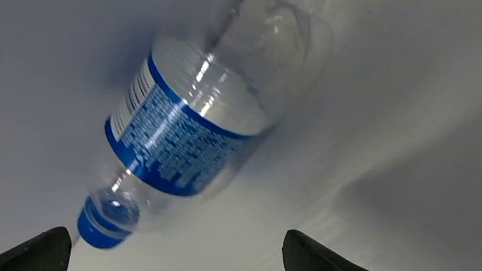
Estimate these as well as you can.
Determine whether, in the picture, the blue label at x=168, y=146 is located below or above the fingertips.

Above.

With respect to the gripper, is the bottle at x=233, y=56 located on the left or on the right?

Right.

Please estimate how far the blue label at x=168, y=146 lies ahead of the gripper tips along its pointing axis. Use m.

0.030 m.

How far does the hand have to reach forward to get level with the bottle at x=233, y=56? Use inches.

2.1 in.

